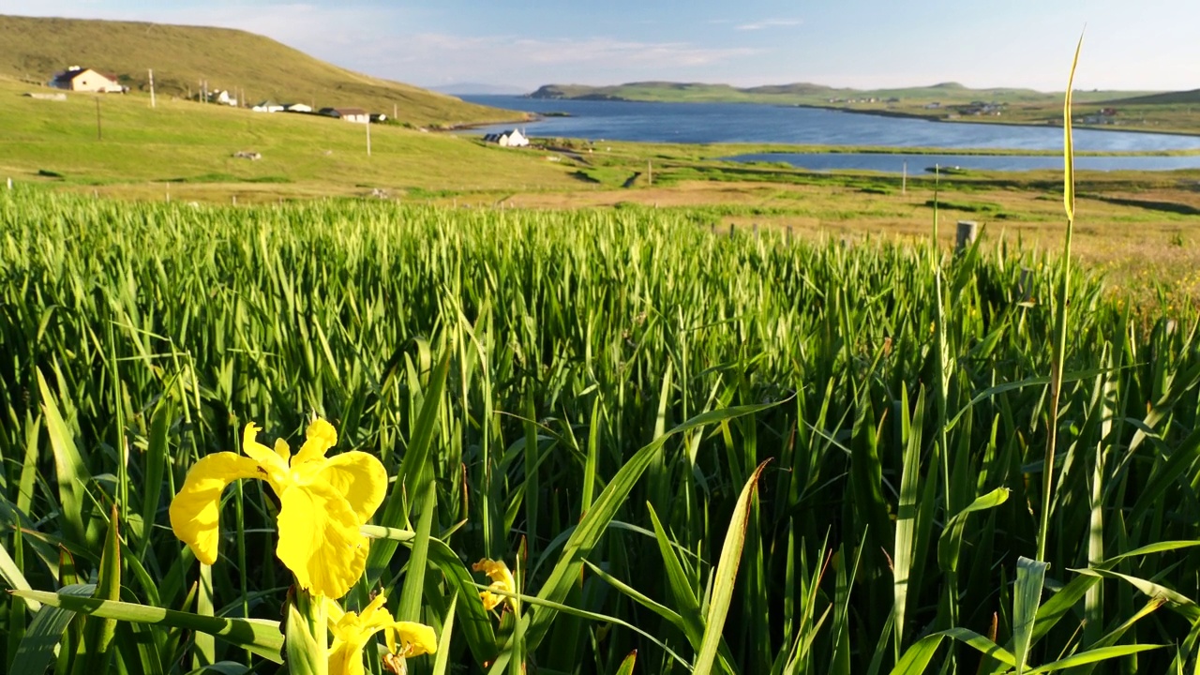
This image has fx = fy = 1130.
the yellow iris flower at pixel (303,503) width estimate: 82 mm
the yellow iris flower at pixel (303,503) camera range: 482 mm
